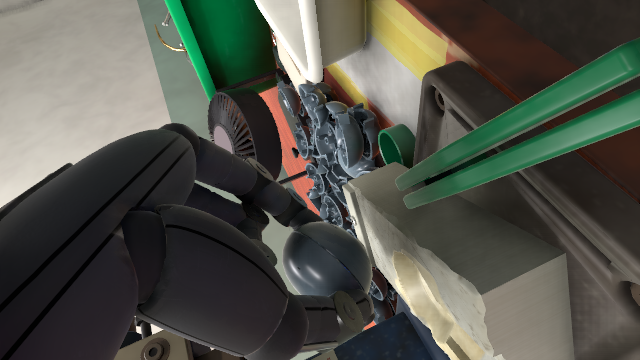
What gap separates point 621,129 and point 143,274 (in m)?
0.085

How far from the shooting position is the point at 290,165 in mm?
875

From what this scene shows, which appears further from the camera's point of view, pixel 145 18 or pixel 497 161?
pixel 145 18

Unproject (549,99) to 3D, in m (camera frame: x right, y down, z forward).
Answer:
(0.040, -0.014, 0.069)

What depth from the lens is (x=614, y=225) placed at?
0.335 feet

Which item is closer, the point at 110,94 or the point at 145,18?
the point at 110,94

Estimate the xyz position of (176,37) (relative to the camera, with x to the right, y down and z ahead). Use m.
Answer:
(-0.548, -0.544, 1.491)

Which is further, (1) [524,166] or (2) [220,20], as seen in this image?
(2) [220,20]

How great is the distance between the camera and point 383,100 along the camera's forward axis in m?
0.243

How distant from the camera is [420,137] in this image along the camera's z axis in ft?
0.587

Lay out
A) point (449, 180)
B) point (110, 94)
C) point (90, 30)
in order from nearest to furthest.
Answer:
point (449, 180) → point (110, 94) → point (90, 30)

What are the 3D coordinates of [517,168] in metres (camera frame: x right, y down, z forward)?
(0.040, -0.002, 0.080)

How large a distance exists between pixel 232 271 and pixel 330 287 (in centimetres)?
6.4

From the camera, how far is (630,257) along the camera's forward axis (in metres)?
0.097

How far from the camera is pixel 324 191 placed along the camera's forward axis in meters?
0.433

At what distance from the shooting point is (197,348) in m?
0.160

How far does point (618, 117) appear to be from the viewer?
60mm

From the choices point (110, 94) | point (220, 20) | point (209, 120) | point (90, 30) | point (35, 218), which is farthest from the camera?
point (90, 30)

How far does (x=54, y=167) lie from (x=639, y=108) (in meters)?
1.365

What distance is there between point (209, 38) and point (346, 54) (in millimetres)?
281

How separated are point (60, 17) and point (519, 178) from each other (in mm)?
2077

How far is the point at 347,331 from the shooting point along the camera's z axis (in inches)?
4.53

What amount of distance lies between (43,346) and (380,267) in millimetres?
179
